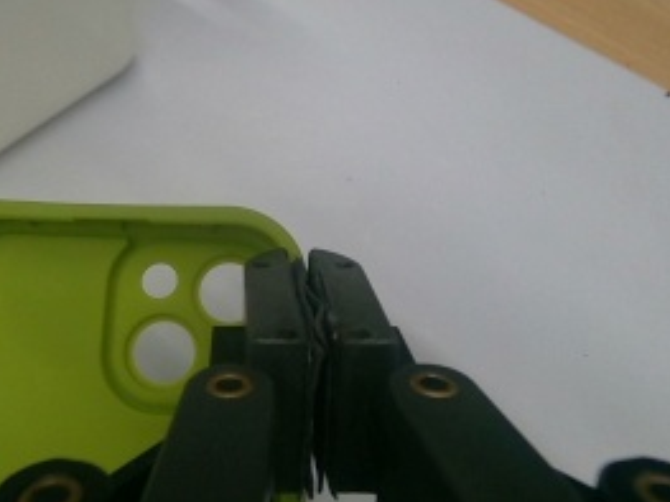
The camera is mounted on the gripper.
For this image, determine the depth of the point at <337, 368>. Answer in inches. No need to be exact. 3 in
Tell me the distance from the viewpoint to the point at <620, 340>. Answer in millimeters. 185 mm
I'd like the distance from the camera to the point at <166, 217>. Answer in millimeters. 88 mm
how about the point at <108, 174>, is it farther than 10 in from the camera no
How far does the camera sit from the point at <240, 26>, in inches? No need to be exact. 9 in
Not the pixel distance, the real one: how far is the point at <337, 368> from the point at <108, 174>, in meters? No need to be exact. 0.14 m
